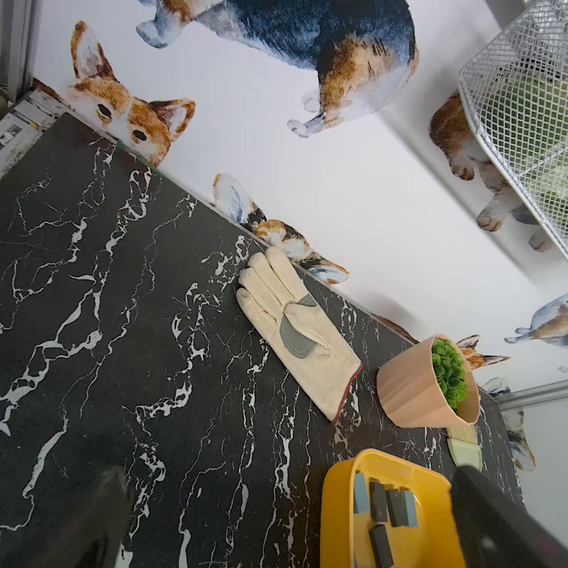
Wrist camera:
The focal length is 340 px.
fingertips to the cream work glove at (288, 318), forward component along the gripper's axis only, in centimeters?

About 37 cm.

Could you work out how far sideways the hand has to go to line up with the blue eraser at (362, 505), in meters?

0.09 m right.

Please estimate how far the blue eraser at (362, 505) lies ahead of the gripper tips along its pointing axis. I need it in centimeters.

About 22 cm.

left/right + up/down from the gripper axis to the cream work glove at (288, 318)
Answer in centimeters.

1 cm left, then 17 cm down.

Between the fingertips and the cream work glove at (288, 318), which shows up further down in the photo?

The fingertips.

